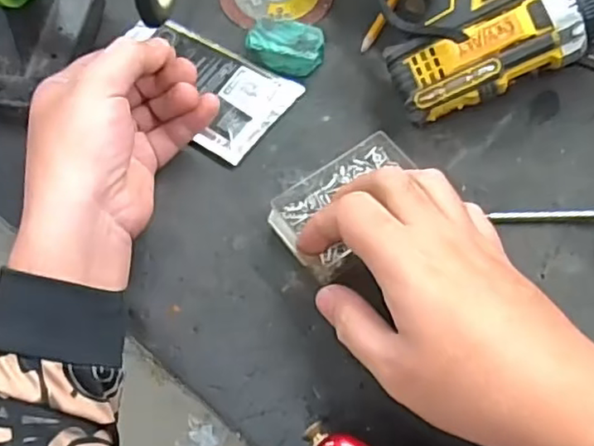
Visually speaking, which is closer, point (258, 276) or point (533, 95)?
point (258, 276)

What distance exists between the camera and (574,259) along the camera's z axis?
39.8cm

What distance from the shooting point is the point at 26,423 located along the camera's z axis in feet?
0.992

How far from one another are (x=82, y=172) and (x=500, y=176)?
0.269m

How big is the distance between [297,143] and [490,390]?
22.6 cm

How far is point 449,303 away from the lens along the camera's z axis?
0.919 feet

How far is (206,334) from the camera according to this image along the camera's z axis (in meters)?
0.378

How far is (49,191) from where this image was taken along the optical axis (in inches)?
12.69

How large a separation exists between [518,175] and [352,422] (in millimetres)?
200

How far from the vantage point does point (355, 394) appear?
35.6 cm

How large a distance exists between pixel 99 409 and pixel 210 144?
0.188 m

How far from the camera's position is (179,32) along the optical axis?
477 mm

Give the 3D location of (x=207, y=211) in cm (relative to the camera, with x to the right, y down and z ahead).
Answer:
(-6.0, -0.7, 41.1)

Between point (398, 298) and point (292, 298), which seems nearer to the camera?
point (398, 298)

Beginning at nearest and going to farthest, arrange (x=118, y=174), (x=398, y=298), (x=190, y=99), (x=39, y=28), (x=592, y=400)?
1. (x=592, y=400)
2. (x=398, y=298)
3. (x=118, y=174)
4. (x=190, y=99)
5. (x=39, y=28)

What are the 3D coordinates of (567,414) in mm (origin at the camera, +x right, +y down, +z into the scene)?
(109, 77, 255)

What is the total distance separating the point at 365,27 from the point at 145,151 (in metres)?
0.201

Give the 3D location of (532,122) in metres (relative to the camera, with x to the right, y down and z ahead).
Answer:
(0.165, -0.071, 0.447)

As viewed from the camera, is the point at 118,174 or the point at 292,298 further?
the point at 292,298

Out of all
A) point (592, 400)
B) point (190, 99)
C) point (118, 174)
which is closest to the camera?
point (592, 400)

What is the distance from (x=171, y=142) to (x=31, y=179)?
103mm

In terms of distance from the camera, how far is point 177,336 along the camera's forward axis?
37.6cm

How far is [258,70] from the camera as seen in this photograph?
45.8cm
